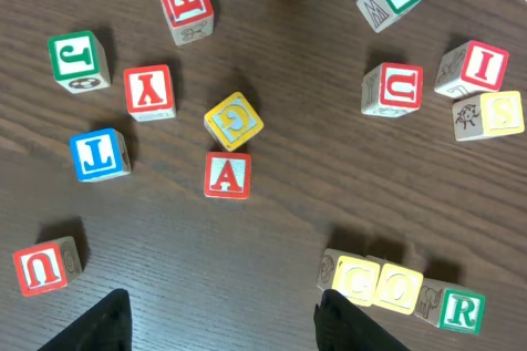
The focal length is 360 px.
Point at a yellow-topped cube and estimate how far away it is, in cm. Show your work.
Location: (233, 121)
Edges: (214, 136), (252, 108)
Size in pixels = sqrt((252 - 214)^2 + (136 - 108)^2) = 47 px
Real size ≈ 3.2 cm
Distance = focal length * real size / size in pixels = 360 * 3.2 / 47 = 24.5 cm
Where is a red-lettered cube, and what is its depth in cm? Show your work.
Location: (148, 82)
Edges: (146, 66), (152, 120)
Size in pixels = sqrt((152 - 146)^2 + (120 - 66)^2) = 54 px
Real size ≈ 3.6 cm
Distance = focal length * real size / size in pixels = 360 * 3.6 / 54 = 24.0 cm
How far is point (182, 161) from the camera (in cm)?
26.9
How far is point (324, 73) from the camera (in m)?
0.275
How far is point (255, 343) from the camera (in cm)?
27.0
